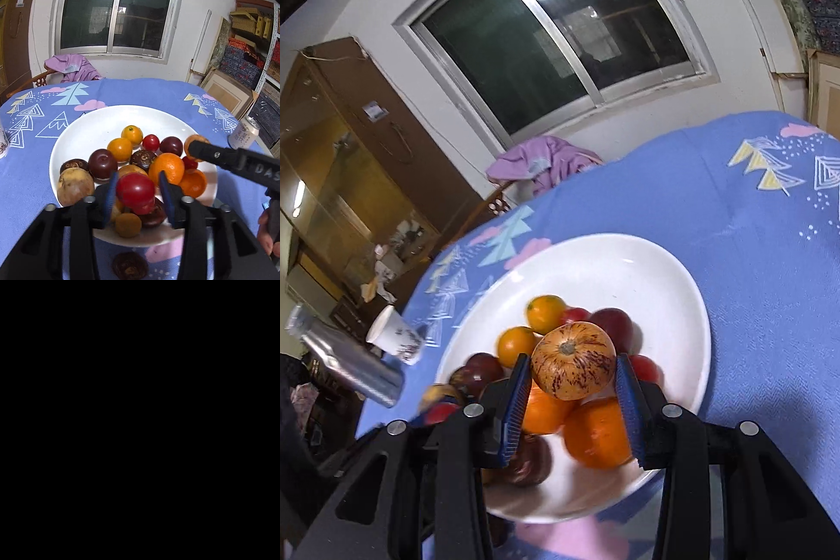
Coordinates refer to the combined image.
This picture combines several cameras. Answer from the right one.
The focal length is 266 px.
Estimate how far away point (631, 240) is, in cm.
22.5
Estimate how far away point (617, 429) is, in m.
0.122
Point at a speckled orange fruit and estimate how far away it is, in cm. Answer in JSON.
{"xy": [573, 360], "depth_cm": 11.0}
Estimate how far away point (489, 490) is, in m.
0.147
